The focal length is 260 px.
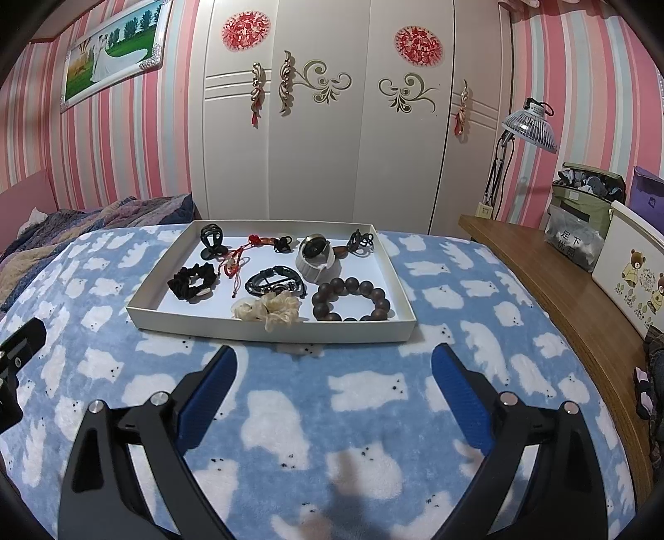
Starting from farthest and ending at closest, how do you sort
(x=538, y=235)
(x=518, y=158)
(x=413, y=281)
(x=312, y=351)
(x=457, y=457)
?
(x=518, y=158) > (x=538, y=235) > (x=413, y=281) > (x=312, y=351) > (x=457, y=457)

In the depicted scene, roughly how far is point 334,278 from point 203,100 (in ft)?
3.607

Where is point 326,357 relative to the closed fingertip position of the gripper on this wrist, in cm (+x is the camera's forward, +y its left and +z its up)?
(12.3, 0.8, -5.0)

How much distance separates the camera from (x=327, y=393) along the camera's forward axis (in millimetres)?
217

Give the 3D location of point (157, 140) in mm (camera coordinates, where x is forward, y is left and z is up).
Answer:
(1379, 1300, 984)

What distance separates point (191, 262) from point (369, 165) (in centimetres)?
94.3

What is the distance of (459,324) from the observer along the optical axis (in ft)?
0.978

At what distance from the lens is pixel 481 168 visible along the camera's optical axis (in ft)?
3.554

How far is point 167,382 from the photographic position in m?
0.197

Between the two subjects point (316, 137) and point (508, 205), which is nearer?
point (316, 137)

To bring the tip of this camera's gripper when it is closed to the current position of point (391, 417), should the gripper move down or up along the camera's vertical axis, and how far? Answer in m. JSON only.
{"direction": "down", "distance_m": 0.092}

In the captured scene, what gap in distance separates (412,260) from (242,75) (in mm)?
1049

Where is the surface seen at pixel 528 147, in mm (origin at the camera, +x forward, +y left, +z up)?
(883, -980, 628)

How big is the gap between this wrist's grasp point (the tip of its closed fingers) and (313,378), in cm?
12.1

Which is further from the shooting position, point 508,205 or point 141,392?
point 508,205

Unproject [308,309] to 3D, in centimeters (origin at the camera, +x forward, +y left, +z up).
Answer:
(30.9, 3.0, -4.4)

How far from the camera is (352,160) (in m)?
1.069

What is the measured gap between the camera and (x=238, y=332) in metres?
0.246

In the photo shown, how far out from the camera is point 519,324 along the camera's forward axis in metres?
0.300

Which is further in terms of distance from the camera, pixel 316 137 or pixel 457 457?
pixel 316 137

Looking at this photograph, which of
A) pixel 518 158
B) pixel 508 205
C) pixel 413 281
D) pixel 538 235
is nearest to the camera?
pixel 413 281

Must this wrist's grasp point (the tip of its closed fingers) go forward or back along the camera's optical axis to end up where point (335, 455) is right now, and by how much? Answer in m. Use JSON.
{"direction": "forward", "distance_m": 0.037}

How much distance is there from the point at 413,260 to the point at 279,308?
0.263 meters

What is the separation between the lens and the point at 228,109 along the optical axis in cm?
88.8

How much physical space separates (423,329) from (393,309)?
4.7cm

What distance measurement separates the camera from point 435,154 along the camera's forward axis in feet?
3.424

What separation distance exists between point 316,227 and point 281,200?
30.60 inches
